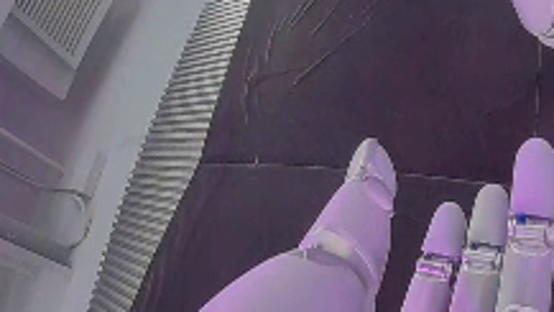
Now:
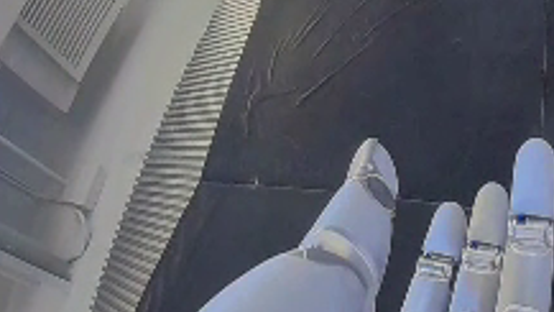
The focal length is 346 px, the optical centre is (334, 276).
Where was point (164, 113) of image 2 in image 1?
[162, 96]
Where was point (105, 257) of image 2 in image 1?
[106, 241]
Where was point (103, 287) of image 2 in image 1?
[105, 272]
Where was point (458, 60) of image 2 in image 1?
[454, 36]
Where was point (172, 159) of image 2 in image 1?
[170, 142]
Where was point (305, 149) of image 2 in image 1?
[303, 127]
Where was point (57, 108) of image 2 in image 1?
[54, 96]
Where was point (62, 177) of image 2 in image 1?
[60, 165]
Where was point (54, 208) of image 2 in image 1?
[53, 195]
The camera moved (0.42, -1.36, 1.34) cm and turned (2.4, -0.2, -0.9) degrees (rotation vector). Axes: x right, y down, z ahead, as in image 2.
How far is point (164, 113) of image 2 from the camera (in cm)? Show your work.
In image 1: (162, 96)
Lens distortion: too large to triangulate
Depth by eye ≈ 149.8 cm
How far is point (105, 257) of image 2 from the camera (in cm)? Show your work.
In image 1: (106, 241)
Lens distortion: too large to triangulate
Depth by eye ≈ 140.0 cm
